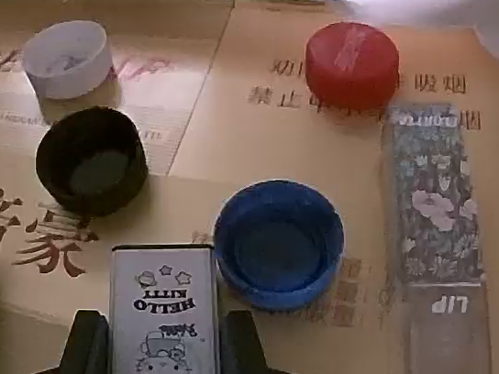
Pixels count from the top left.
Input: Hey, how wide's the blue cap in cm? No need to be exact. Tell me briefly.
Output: Approximately 3 centimetres.
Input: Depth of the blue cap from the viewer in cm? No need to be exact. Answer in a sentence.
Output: I'd estimate 13 centimetres.
